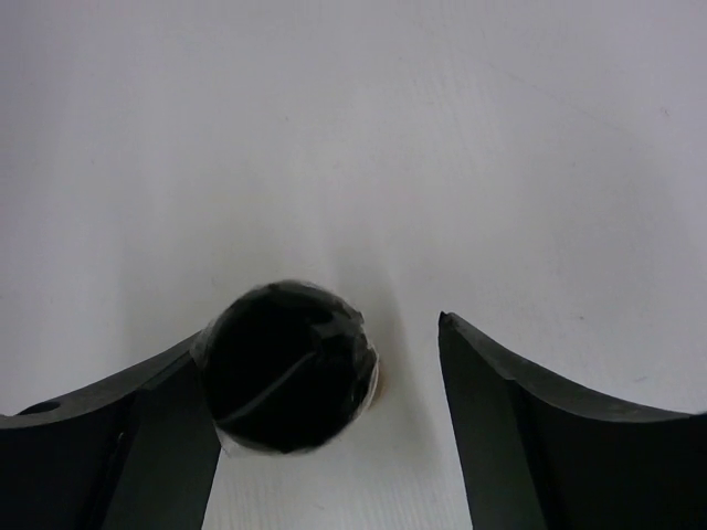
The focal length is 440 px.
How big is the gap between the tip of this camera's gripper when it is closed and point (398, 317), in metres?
0.060

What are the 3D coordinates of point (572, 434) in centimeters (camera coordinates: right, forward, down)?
(3.0, 6.0, 2.3)

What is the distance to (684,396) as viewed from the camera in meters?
0.182

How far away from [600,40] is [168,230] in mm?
249

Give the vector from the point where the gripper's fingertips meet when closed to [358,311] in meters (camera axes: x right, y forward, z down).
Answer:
(0.007, 0.057, 0.001)

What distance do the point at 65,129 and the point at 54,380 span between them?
0.142 metres

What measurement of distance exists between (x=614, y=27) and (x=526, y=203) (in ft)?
0.374

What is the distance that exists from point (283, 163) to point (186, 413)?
0.509 feet

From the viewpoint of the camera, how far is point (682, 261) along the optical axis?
0.196m

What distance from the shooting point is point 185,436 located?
102 millimetres

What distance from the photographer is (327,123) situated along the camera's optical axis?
233mm

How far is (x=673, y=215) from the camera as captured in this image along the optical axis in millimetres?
202

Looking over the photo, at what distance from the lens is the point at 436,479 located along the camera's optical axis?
18.4cm

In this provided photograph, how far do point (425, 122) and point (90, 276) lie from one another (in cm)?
19.2

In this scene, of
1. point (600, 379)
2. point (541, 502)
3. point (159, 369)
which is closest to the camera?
point (541, 502)

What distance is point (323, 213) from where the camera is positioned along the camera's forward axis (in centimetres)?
22.0

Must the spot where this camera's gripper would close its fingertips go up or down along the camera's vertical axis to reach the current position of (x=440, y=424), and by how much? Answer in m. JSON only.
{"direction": "down", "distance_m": 0.049}

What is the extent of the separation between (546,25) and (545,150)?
0.076 meters

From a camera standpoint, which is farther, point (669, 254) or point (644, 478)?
point (669, 254)

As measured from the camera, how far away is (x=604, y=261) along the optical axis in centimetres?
20.0

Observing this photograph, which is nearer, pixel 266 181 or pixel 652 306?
pixel 652 306

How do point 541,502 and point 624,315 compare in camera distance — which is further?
point 624,315

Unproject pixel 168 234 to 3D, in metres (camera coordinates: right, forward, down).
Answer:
(-0.097, 0.226, -0.017)

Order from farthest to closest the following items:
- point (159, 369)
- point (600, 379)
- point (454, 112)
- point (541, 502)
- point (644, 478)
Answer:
point (454, 112) > point (600, 379) > point (159, 369) > point (541, 502) > point (644, 478)

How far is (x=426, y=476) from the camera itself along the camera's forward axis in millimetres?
185

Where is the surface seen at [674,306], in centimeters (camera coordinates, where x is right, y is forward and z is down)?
(14.2, 19.2, 1.7)

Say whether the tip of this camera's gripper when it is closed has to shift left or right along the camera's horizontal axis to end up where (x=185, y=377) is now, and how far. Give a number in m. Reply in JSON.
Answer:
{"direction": "left", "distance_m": 0.035}
